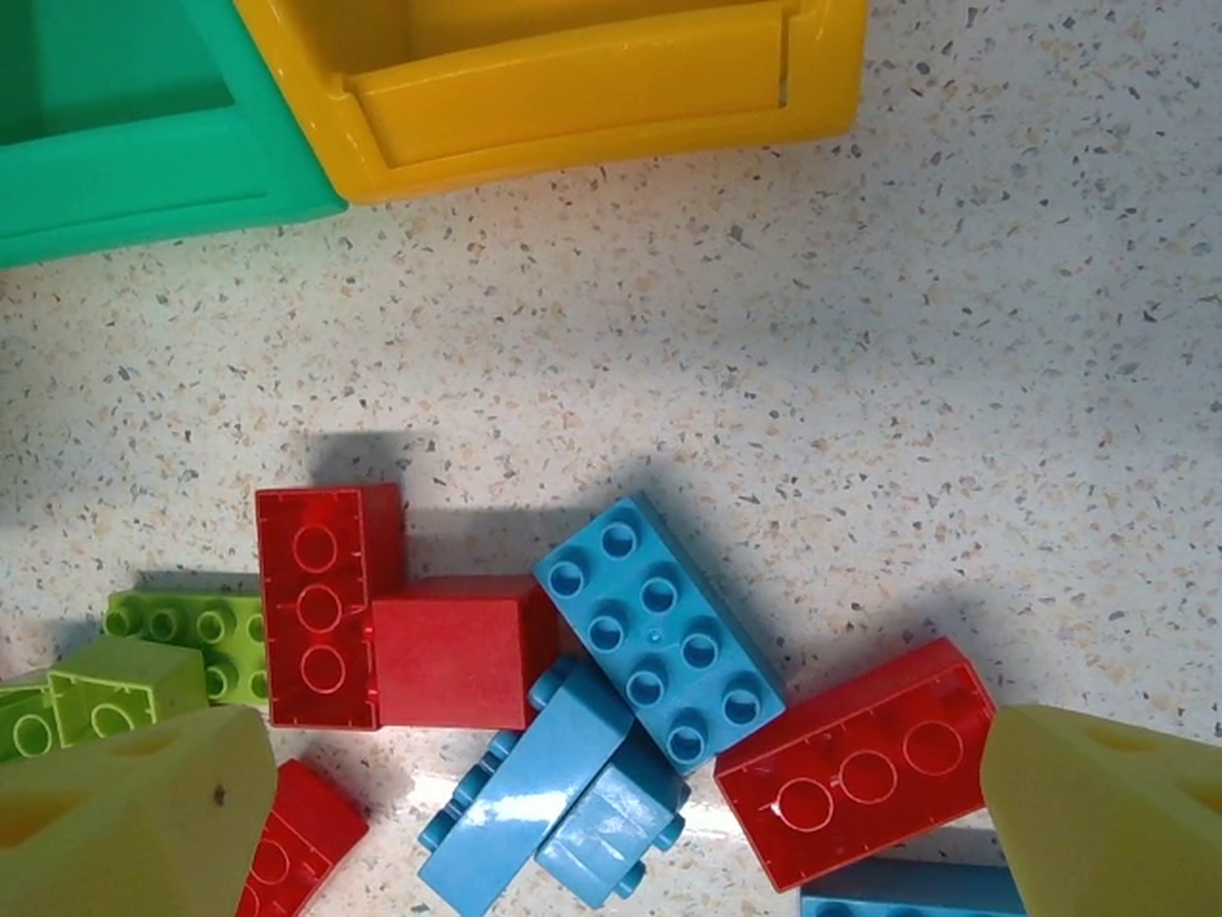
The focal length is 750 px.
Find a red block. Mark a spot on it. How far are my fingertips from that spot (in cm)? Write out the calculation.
Where the fingertips would meet: pixel (625, 743), depth: about 9.3 cm
Red block: pixel (867, 765), depth: about 17.0 cm
Ahead = object depth - fingertip depth = 17.0 - 9.3 = 7.7 cm
Right of the fingertips: about 5.7 cm
Down from the fingertips: about 3.4 cm
Distance = sqrt(ahead^2 + right^2 + down^2) = sqrt(7.7^2 + 5.7^2 + 3.4^2) = 10.2 cm
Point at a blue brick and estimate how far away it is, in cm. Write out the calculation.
Position in the image: (621, 581)
Edges: (584, 529), (740, 740)
Size in pixels = sqrt((740 - 584)^2 + (740 - 529)^2) = 262 px
Physical size: about 6.2 cm
Depth = focal length * physical size / size in pixels = 750 * 6.2 / 262 = 17.7 cm
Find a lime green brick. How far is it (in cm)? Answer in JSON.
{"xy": [117, 686], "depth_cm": 19.2}
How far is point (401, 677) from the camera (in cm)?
18.2
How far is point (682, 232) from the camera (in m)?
0.195
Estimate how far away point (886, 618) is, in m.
0.189
